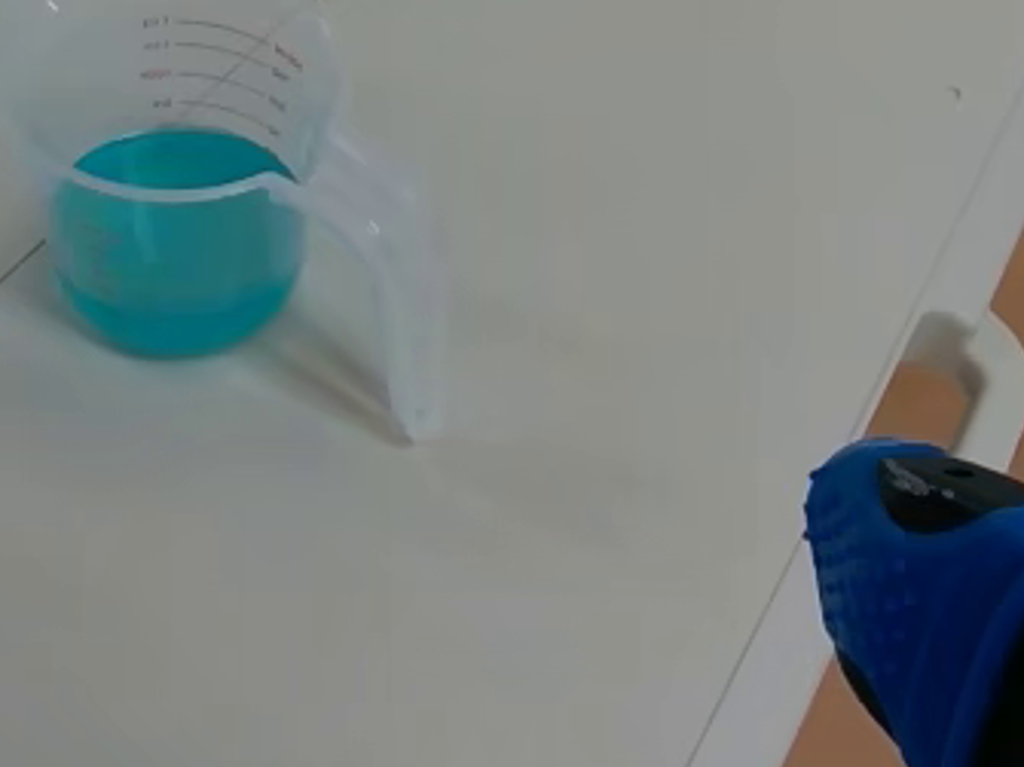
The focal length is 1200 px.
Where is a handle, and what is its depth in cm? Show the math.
Position in the image: (982, 359)
Edges: (945, 314), (1013, 451)
Apparent span = sqrt((1013 - 945)^2 + (451 - 314)^2) = 153 px
Actual span ≈ 5.1 cm
Depth = focal length * actual span / apparent span = 1200 * 5.1 / 153 = 40.0 cm
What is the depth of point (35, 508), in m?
0.339
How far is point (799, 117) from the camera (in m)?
0.451
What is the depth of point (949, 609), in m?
0.092
